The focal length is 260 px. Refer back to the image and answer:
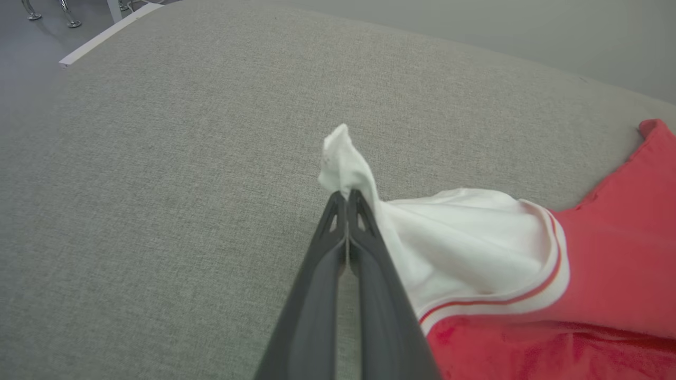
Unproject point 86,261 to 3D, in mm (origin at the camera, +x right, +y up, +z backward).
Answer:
(-148, -48, -147)

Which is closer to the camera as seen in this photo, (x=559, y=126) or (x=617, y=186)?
(x=617, y=186)

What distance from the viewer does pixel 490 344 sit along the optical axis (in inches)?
5.48

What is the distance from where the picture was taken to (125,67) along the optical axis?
249 mm

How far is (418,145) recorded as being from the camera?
0.220 meters

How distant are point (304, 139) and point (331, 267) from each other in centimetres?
15.5

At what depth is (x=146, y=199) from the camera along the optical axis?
0.170 m

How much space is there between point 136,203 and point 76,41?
1182mm

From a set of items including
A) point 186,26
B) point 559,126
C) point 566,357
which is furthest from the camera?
point 186,26

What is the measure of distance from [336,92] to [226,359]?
0.728 ft

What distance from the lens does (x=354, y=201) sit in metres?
0.091

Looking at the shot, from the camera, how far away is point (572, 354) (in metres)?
0.138

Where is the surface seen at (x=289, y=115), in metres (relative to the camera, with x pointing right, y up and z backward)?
(-0.041, 0.058, -0.225)

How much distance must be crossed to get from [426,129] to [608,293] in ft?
0.550

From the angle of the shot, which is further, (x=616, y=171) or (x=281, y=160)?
(x=616, y=171)

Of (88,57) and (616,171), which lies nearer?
(616,171)

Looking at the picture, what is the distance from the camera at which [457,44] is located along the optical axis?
351mm

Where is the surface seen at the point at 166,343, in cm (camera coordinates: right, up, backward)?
(-9.1, -8.7, -13.3)

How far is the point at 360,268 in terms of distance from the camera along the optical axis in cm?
7.2

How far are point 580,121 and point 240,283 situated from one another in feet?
1.207

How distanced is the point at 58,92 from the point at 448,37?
2.159ft

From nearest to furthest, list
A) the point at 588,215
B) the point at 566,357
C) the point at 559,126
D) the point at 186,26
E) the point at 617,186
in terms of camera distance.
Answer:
the point at 566,357 → the point at 588,215 → the point at 617,186 → the point at 559,126 → the point at 186,26

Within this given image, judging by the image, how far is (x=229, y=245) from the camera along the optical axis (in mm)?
160
